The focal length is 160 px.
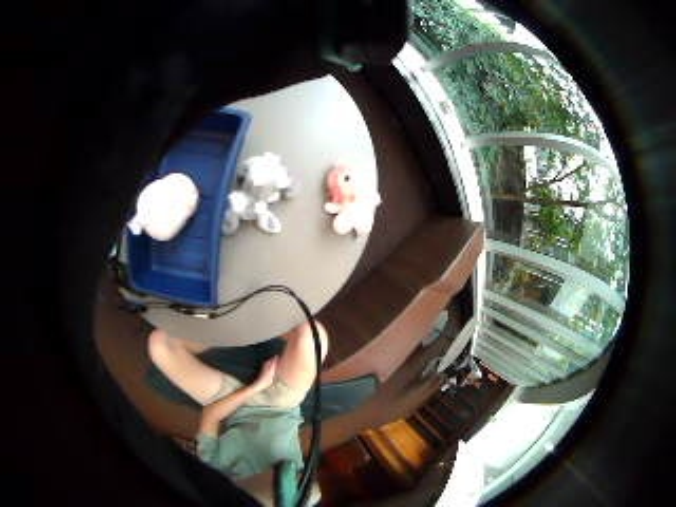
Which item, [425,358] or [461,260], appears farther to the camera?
[425,358]

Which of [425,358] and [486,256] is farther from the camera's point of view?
[425,358]

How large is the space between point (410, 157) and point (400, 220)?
0.51 metres

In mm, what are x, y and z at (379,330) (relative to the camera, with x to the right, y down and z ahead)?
(185, 441, 742)

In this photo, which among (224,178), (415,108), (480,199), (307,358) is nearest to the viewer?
(224,178)

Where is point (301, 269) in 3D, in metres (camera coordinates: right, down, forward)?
(-0.116, 0.069, 0.431)

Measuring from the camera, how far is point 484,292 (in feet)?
6.76

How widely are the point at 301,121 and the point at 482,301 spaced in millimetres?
3506

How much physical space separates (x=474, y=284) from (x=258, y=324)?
2246 millimetres

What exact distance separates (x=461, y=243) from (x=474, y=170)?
785 mm

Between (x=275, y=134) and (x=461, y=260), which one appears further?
(x=461, y=260)

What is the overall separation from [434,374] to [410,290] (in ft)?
12.60

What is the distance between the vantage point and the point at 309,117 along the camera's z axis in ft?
1.13

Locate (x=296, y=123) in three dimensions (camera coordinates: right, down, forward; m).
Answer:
(-0.118, -0.310, 0.338)

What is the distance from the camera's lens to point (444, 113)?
78.4 cm

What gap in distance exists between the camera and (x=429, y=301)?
0.85 metres

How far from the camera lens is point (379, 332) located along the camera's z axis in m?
0.73

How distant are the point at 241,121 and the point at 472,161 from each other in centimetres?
160.0

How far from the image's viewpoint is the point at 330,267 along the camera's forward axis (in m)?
0.47

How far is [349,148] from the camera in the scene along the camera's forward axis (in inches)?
16.12

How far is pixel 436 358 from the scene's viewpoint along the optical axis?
2.54 m

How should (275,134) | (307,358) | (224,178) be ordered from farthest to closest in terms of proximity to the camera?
(307,358) → (275,134) → (224,178)

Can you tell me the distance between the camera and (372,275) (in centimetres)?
108.6
